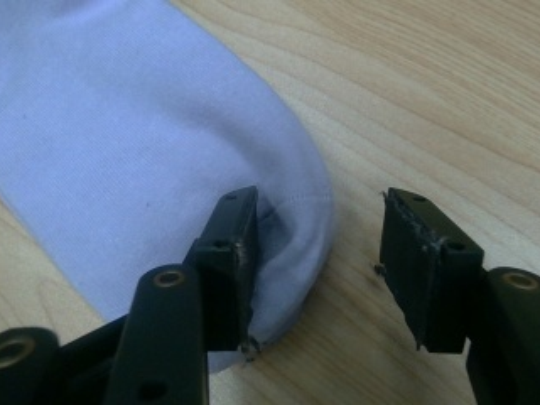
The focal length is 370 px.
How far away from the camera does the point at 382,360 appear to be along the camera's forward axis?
104mm

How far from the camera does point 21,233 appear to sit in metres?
0.120

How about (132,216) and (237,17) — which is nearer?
(132,216)

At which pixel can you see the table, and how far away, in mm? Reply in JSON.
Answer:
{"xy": [475, 93], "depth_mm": 125}

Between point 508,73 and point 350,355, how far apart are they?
0.365ft

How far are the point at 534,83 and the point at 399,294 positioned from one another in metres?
0.098

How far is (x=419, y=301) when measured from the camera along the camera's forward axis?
0.241 feet

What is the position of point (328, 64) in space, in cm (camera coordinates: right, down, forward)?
(2.1, -5.0, 13.2)

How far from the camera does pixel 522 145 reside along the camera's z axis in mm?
119

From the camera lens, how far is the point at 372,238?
0.114 m

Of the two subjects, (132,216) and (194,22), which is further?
(194,22)

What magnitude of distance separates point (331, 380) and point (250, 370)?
23 mm

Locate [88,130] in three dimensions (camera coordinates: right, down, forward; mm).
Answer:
(-54, -21, 110)

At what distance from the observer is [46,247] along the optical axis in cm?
10.9

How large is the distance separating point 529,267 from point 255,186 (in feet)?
0.285

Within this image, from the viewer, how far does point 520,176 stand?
0.380 ft

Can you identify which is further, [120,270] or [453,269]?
[120,270]

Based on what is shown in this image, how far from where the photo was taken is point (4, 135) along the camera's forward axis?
112mm
